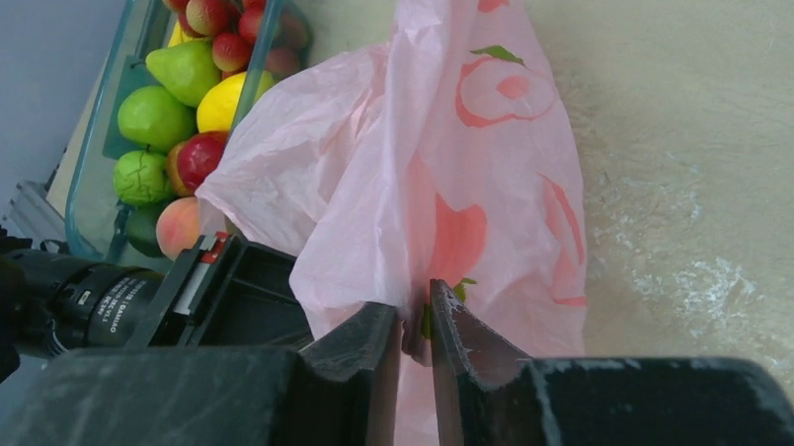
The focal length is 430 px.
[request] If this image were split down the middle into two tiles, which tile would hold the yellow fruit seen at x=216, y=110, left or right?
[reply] Left.
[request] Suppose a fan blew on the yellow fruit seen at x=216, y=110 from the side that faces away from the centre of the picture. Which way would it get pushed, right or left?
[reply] Right.
